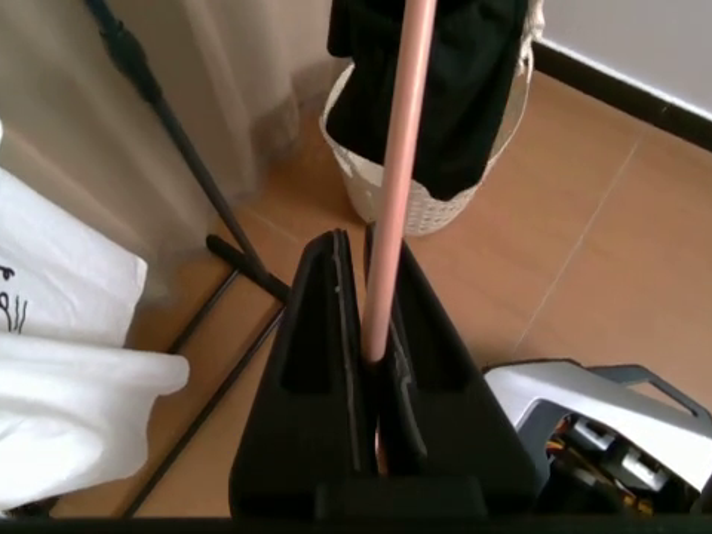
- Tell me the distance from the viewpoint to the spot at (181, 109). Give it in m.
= 0.895
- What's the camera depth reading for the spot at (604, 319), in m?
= 1.233
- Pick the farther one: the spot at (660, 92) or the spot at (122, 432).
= spot at (660, 92)
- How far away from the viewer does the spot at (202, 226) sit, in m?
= 1.203
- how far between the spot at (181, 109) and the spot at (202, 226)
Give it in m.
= 0.369
